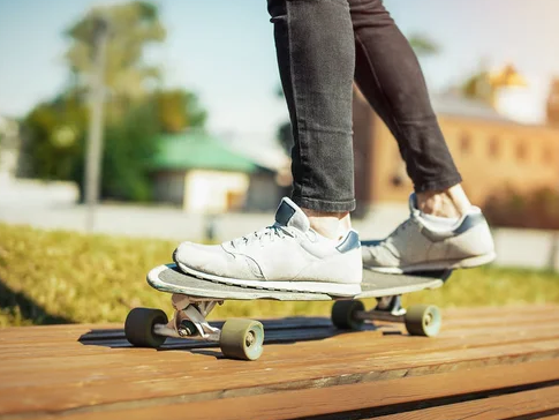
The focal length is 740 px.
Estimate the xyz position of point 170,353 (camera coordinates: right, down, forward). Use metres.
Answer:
(-0.25, 0.33, 1.72)

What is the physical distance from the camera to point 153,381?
4.43ft

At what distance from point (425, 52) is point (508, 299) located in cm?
4702

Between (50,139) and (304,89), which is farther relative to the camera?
(50,139)

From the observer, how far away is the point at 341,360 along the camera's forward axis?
177 cm

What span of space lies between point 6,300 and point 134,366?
2.33 metres

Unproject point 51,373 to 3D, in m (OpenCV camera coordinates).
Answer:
(-0.41, 0.29, 1.35)

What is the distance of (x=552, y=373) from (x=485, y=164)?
158 ft

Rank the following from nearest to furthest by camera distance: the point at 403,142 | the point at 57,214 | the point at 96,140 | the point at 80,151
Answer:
the point at 403,142, the point at 96,140, the point at 57,214, the point at 80,151

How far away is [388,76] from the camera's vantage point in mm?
2335

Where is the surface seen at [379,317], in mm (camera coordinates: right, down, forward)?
(352, 378, 2595)

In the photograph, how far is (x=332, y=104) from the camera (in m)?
1.82

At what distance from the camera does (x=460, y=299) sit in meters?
6.40

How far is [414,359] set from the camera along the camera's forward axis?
6.05 ft

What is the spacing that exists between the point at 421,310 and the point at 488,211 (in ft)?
153

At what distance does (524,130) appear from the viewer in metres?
50.0

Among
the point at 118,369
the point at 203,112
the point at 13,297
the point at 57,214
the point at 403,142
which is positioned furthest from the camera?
the point at 203,112

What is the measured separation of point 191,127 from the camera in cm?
7087

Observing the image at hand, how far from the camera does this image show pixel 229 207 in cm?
5983

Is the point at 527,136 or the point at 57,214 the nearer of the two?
the point at 57,214

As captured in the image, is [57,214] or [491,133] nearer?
[57,214]

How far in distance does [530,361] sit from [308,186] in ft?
2.78

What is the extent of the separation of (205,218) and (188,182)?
32756mm
